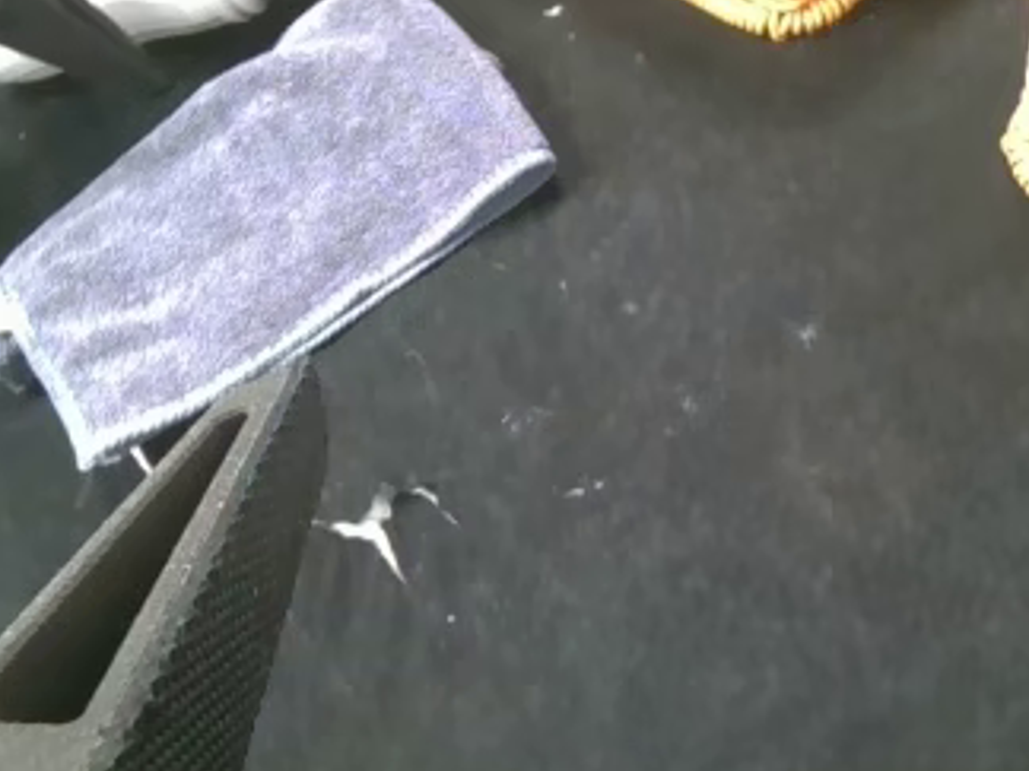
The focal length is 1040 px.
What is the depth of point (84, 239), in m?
0.330
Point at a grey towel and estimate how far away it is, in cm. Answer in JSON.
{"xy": [357, 147], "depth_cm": 32.1}
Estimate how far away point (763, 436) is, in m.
0.272
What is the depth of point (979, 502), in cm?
25.0
